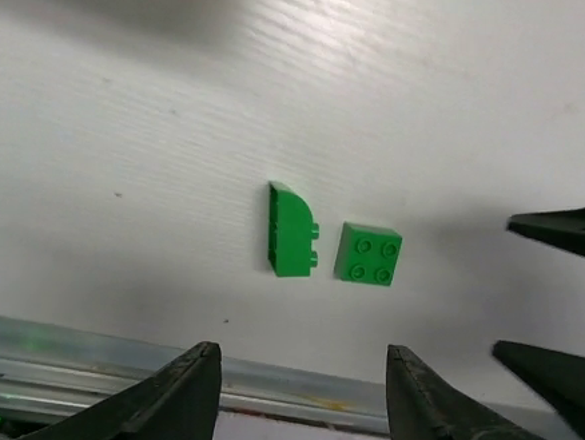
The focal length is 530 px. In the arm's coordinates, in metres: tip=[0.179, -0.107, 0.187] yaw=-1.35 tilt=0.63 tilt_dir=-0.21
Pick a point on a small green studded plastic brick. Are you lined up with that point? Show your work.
Small green studded plastic brick: pixel (366, 258)
Going straight down, the gripper lands at: (227, 236)
Gap right in the image ≈ 0.078 m
Gap up in the image ≈ -0.013 m
Image right, in the arm's axes = (cos(yaw), sin(yaw)) = (cos(-1.35), sin(-1.35)) = (0.219, -0.976)
Image up, in the arm's axes = (-sin(yaw), cos(yaw)) = (0.976, 0.219)
Move = gap right × image right + gap up × image up = 0.078 × (0.219, -0.976) + (-0.013) × (0.976, 0.219) = (0.004, -0.079) m
Target = tip + move = (0.179, -0.107) + (0.004, -0.079) = (0.183, -0.186) m
Distance to move = √(0.004² + (-0.079)²) = 0.079 m
Lined up (within 0.02 m)? 0.079 ≥ 0.02, so no
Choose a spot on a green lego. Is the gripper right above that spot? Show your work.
Green lego: pixel (293, 230)
Going straight down, the gripper lands at: (227, 236)
Gap right in the image ≈ 0.032 m
Gap up in the image ≈ 0.008 m
Image right, in the arm's axes = (cos(yaw), sin(yaw)) = (cos(-1.35), sin(-1.35)) = (0.219, -0.976)
Image up, in the arm's axes = (-sin(yaw), cos(yaw)) = (0.976, 0.219)
Move = gap right × image right + gap up × image up = 0.032 × (0.219, -0.976) + 0.008 × (0.976, 0.219) = (0.015, -0.029) m
Target = tip + move = (0.179, -0.107) + (0.015, -0.029) = (0.194, -0.136) m
Distance to move = √(0.015² + (-0.029)²) = 0.033 m
Lined up (within 0.02 m)? 0.033 ≥ 0.02, so no
